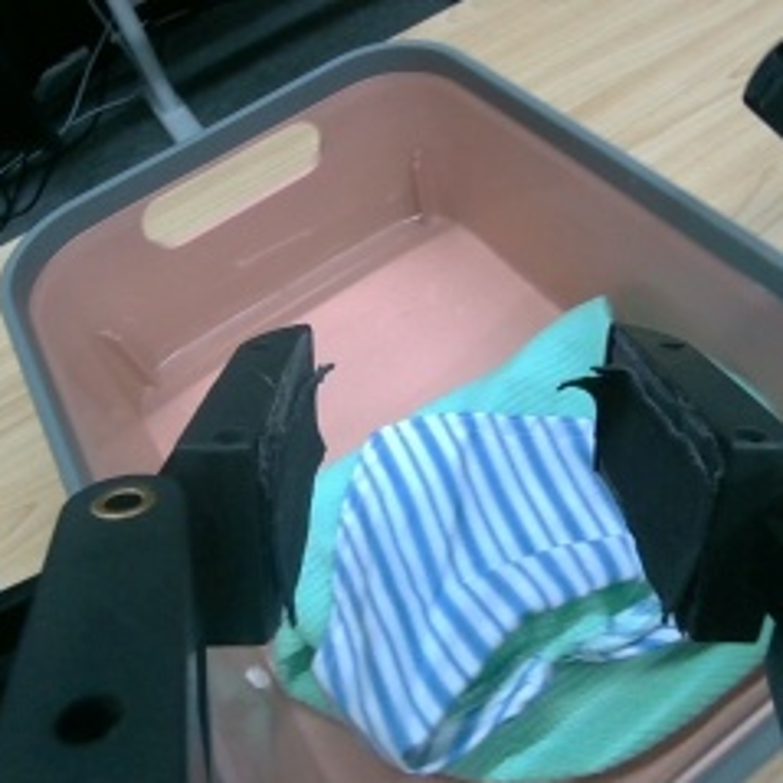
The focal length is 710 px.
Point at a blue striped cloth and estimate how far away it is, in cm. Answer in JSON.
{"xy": [483, 535], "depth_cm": 23.0}
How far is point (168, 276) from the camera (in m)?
0.302
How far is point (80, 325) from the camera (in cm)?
28.2
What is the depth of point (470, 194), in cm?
32.2
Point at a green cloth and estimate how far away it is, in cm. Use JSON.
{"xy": [614, 706], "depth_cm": 20.8}
